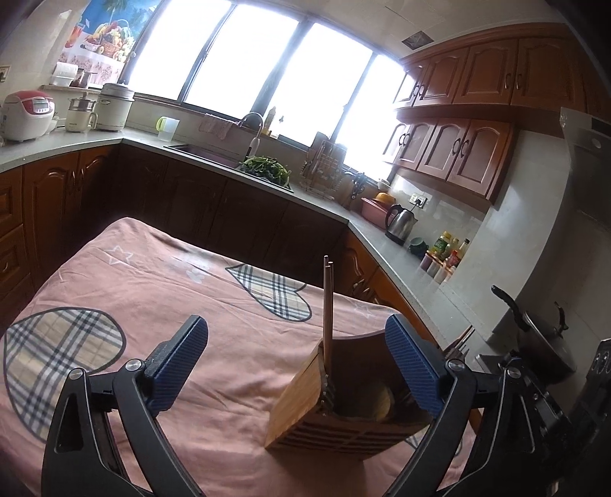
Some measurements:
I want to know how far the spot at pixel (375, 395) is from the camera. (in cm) around 19 cm
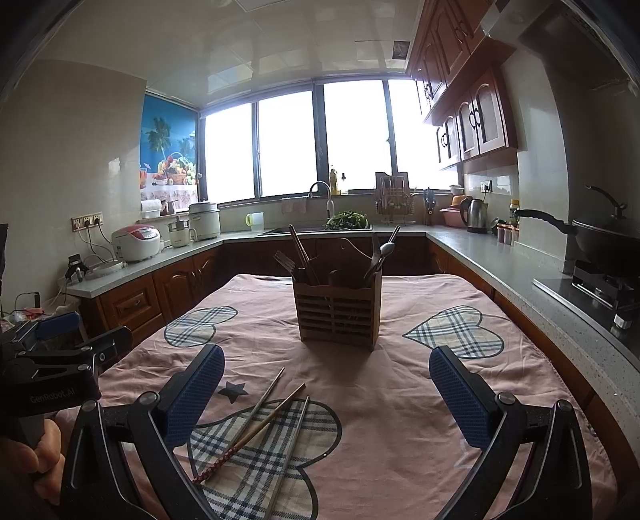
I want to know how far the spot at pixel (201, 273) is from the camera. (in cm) around 149 cm
